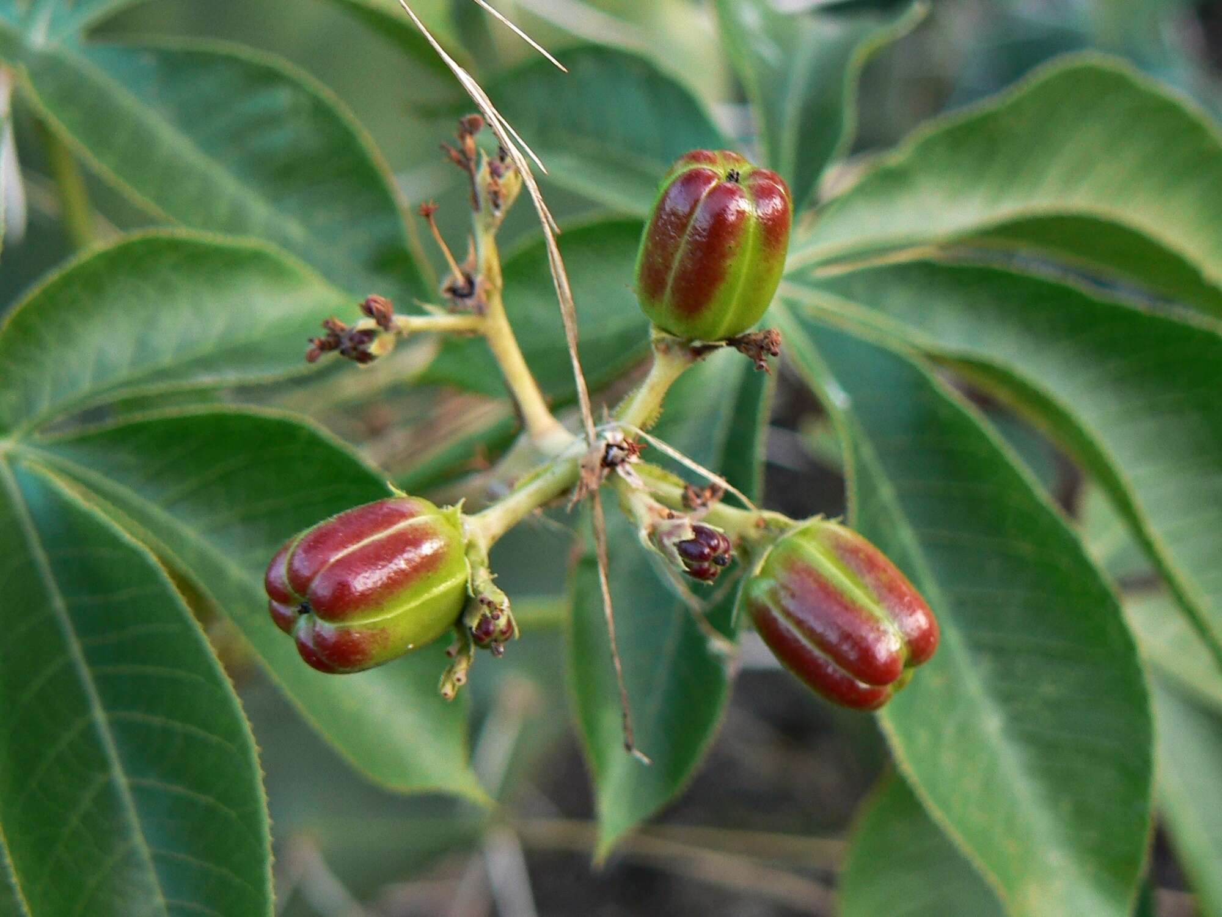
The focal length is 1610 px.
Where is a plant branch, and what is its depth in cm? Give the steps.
Location: (519, 375)
Edge pixels: (487, 296), (550, 440)
Apparent size = √((550 − 487)² + (440 − 296)²) = 157 px
Physical size ≈ 1.1 cm
Distance from the camera = focal length × physical size / apparent size = 1610 × 1.1 / 157 = 11.3 cm
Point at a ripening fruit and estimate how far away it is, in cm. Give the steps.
Location: (369, 582)
Edge pixels: (276, 623), (462, 540)
Apparent size = √((462 − 276)² + (623 − 540)²) = 204 px
Physical size ≈ 1.2 cm
Distance from the camera = focal length × physical size / apparent size = 1610 × 1.2 / 204 = 9.5 cm
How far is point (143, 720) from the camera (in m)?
0.111
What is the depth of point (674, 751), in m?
0.127
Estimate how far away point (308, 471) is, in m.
0.115
